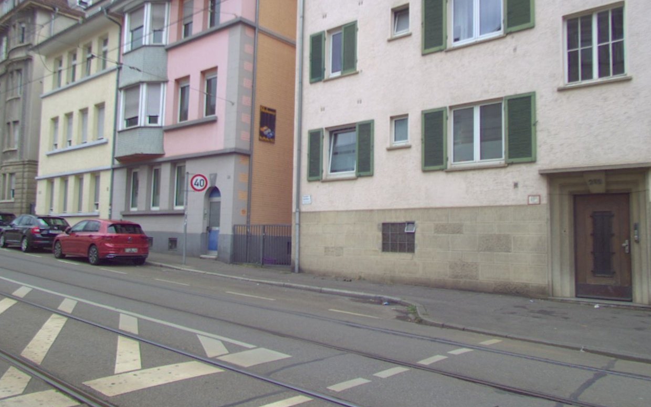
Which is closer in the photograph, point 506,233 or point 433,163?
point 506,233

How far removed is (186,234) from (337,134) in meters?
5.95

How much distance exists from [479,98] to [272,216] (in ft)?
30.8

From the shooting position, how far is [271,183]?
19.4m

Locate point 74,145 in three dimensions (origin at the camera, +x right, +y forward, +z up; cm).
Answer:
(-1282, 2641, 289)

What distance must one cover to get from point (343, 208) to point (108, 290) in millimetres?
6433

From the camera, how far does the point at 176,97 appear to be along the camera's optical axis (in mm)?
20909

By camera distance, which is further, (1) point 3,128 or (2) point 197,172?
(1) point 3,128

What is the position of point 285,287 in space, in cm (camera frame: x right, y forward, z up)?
(-107, 1411, -219)

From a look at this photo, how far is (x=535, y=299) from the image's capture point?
11238 millimetres

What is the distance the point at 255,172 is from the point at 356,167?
505cm

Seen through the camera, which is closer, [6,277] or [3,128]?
[6,277]

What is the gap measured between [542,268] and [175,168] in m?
14.1

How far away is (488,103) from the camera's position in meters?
12.2

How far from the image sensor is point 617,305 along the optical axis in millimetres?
10646

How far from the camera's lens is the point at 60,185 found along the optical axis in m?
27.1

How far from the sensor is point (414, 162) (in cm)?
1336

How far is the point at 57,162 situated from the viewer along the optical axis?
2757 cm

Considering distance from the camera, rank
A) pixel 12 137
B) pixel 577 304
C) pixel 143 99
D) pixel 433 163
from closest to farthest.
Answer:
pixel 577 304 → pixel 433 163 → pixel 143 99 → pixel 12 137

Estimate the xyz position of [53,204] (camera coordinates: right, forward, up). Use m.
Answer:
(-14.43, 27.40, -0.01)

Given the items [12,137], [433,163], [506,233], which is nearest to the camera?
[506,233]

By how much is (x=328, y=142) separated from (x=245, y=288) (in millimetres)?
4738

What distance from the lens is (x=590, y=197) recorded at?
11.0m
